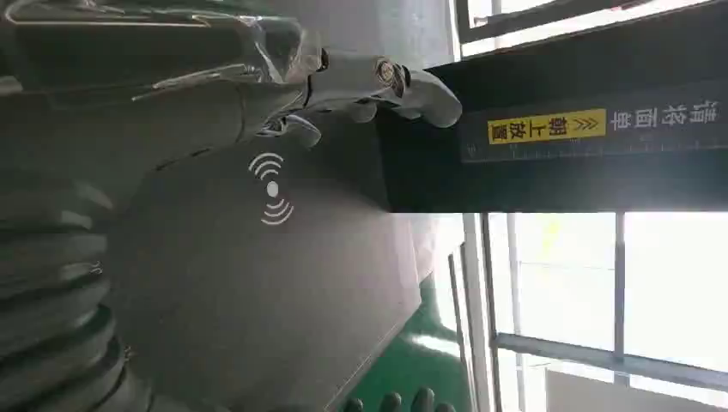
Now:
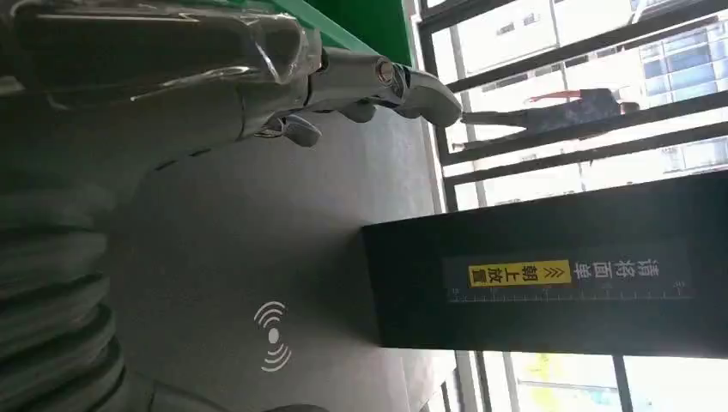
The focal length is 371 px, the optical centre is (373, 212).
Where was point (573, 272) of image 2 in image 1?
[609, 123]
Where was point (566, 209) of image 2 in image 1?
[612, 46]
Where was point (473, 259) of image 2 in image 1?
[494, 113]
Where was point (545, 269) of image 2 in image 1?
[576, 121]
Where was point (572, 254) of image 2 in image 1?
[611, 102]
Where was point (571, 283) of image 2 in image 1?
[605, 135]
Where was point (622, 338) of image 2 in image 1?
[654, 194]
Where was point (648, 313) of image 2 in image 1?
[690, 165]
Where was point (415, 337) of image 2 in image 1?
[424, 202]
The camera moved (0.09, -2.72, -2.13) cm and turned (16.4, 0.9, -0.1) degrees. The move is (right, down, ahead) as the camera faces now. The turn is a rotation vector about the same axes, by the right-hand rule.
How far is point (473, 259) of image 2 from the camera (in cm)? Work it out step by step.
In image 1: (494, 113)
Lens distortion: small
Corrected for the turn = (494, 113) rotated by (-16.4, -0.9, 0.1) degrees = (484, 222)
Parallax in y = 222 - 259 = -37 px
Pixels from centre = 222 - 212 = 10 px
Depth = (focal length * move down - pixels from centre * move ahead) / parallax = (371 * (-2.72) - 10 * (-2.13)) / (-37) = (-1009.12 - (-21.3)) / (-37) = -987.82 / (-37) = 26.7 cm
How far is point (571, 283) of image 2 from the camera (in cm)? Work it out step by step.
In image 1: (605, 135)
Lens distortion: small
Corrected for the turn = (605, 135) rotated by (-16.4, -0.9, 0.1) degrees = (593, 243)
Parallax in y = 243 - 283 = -40 px
Pixels from centre = 243 - 212 = 31 px
Depth = (focal length * move down - pixels from centre * move ahead) / parallax = (371 * (-2.72) - 31 * (-2.13)) / (-40) = (-1009.12 - (-66.03)) / (-40) = -943.09 / (-40) = 23.6 cm
